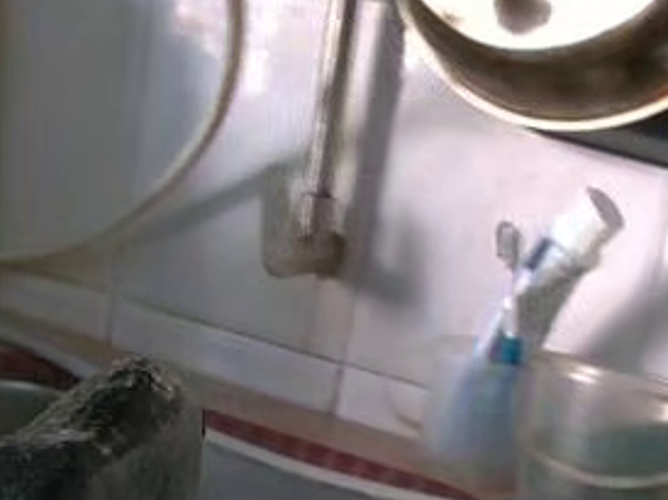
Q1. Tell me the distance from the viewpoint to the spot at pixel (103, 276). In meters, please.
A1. Roughly 0.741 meters.

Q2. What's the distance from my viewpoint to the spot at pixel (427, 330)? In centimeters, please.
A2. Roughly 63.8 centimeters.

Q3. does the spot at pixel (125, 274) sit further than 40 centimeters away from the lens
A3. Yes.

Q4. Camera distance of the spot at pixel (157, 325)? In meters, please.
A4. Roughly 0.724 meters.

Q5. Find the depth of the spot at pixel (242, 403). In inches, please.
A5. Roughly 26.0 inches.

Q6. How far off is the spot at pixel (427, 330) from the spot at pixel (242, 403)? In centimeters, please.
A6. Roughly 13.4 centimeters.

